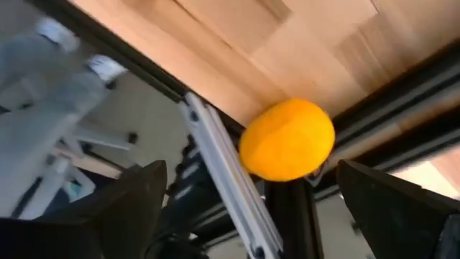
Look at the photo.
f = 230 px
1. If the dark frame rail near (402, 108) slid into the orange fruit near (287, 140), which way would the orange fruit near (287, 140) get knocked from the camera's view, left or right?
left
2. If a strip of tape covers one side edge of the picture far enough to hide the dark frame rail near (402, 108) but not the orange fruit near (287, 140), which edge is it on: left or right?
right
